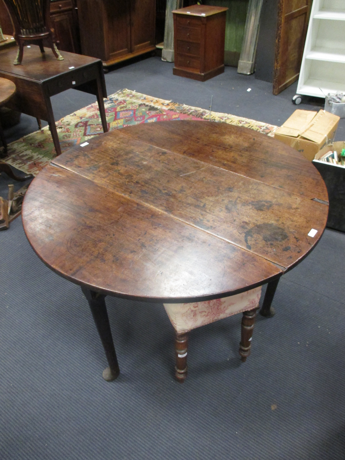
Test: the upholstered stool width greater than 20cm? Yep
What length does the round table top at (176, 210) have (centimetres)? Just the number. 127
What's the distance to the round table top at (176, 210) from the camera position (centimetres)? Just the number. 204
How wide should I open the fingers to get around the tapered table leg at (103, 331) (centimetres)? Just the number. 5
